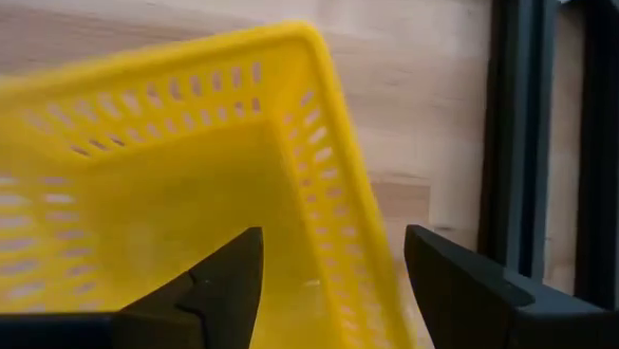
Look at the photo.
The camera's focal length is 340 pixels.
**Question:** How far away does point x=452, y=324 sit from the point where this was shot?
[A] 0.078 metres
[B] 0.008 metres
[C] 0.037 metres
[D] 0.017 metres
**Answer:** [A] 0.078 metres

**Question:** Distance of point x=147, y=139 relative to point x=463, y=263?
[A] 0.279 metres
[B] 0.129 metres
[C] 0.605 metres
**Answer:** [B] 0.129 metres

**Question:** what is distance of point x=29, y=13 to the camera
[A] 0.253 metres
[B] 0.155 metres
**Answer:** [B] 0.155 metres

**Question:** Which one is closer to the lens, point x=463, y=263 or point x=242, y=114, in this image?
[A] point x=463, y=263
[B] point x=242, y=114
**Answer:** [A] point x=463, y=263

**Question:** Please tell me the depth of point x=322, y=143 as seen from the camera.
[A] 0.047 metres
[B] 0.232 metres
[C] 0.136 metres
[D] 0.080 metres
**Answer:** [C] 0.136 metres

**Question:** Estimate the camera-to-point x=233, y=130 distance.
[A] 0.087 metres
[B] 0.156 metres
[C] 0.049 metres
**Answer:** [B] 0.156 metres

